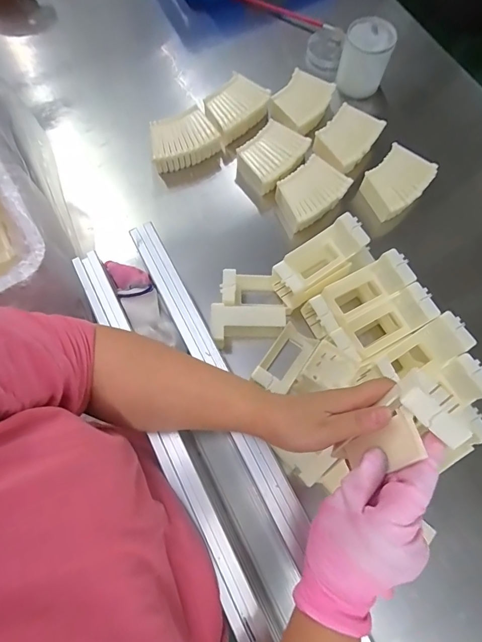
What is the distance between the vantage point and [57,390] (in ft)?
0.911

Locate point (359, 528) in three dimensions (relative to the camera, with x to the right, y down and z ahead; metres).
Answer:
(0.080, 0.141, 0.261)

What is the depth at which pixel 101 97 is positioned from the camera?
0.933 meters

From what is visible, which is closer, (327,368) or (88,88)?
(327,368)

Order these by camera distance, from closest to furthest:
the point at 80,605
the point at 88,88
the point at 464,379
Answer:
the point at 80,605
the point at 464,379
the point at 88,88

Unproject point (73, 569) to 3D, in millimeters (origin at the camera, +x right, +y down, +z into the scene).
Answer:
(-88, 130, 201)

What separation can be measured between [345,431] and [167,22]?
960mm

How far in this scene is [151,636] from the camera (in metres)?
0.220

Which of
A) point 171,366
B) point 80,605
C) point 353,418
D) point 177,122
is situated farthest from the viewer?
point 177,122

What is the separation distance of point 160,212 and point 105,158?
0.404 feet

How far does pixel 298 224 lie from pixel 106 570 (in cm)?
49.0

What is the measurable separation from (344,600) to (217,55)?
1025mm

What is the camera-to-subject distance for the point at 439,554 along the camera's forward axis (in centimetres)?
47.5

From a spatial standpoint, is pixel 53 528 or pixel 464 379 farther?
pixel 464 379

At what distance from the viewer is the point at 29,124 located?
0.530 meters

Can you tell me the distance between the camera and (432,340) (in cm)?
47.0

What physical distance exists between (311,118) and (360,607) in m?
0.653

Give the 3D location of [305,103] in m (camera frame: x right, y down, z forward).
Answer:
(0.110, -0.372, 0.655)

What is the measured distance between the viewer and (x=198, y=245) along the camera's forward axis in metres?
0.780

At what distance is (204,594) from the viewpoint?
12.45 inches

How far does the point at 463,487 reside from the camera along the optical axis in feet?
1.623

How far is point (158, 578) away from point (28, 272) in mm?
337

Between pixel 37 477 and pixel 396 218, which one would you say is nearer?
pixel 37 477
